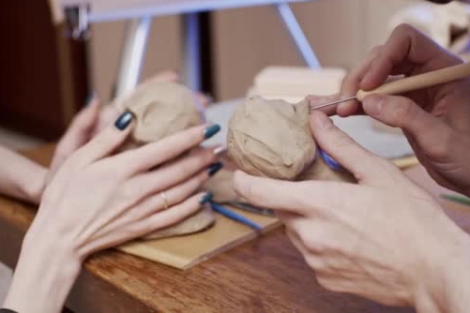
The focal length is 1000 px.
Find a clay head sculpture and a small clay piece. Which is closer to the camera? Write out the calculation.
Clay head sculpture: pixel (277, 141), depth ≈ 95.2 cm
Small clay piece: pixel (159, 125), depth ≈ 108.6 cm
Comparison: 95.2 < 108.6
Closer: clay head sculpture
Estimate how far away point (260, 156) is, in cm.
95.4
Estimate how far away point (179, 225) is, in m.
1.082
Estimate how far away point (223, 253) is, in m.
1.051
